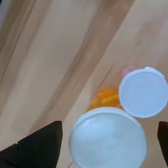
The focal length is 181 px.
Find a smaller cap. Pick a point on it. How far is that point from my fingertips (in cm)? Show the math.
Where the fingertips would meet: at (114, 130), depth ≈ 11.0 cm
Smaller cap: at (143, 91), depth ≈ 11.6 cm
Forward = object depth - fingertip depth = 11.6 - 11.0 = 0.6 cm
Right of the fingertips ≈ 2.0 cm
Down from the fingertips ≈ -2.3 cm
Straight-line distance = √(forward² + right² + down²) = √(0.6² + 2.0² + (-2.3)²) = 3.1 cm
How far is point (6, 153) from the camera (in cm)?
6.5
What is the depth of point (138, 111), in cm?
11.9
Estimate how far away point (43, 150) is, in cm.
7.6
